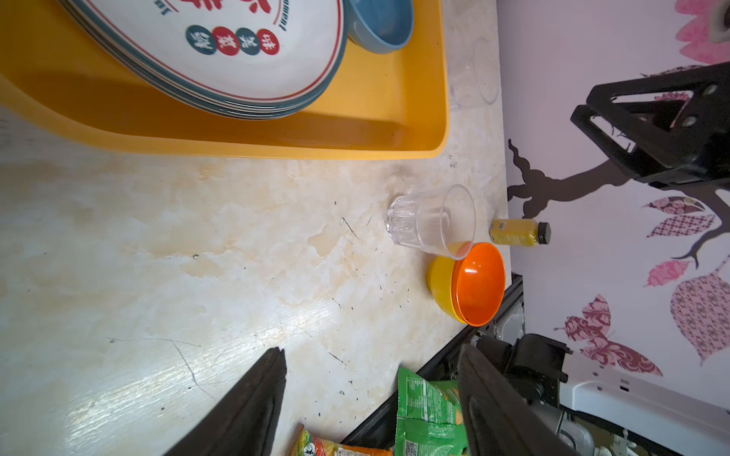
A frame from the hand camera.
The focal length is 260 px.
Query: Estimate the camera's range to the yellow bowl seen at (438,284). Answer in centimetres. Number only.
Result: 36.7
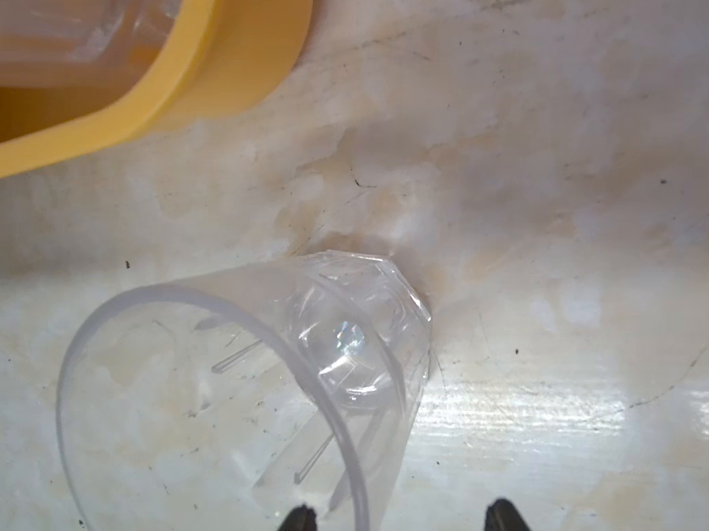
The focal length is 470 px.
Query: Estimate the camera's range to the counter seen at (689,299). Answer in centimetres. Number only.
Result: 13.6
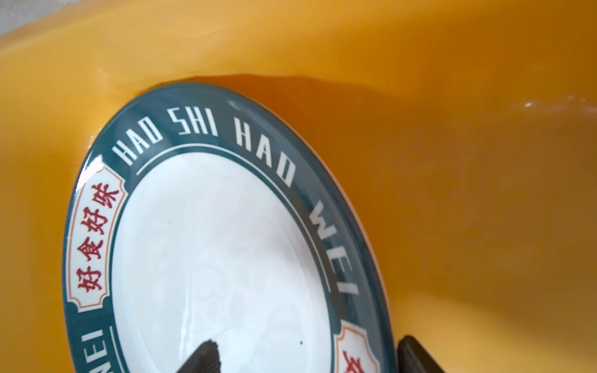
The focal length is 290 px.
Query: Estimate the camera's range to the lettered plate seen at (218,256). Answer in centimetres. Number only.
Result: 14.2
